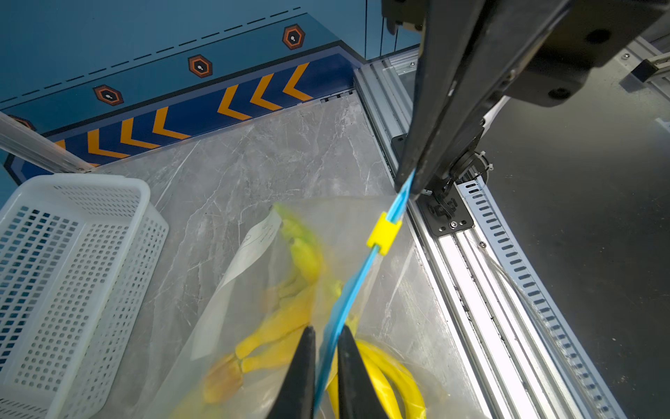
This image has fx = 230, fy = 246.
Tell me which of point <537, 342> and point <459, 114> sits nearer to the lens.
point <459, 114>
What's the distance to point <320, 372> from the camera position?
8.5 centimeters
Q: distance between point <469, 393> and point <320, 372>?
33.7 centimeters
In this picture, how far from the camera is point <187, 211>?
46.8 centimeters
